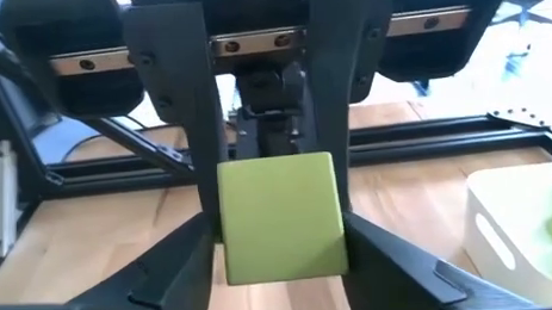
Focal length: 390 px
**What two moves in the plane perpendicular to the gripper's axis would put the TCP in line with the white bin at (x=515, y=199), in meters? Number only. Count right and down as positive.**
(0.263, 0.117)

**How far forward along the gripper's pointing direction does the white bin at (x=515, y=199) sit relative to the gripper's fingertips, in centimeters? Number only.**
25.2

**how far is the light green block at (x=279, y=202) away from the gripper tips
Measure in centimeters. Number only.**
1.2

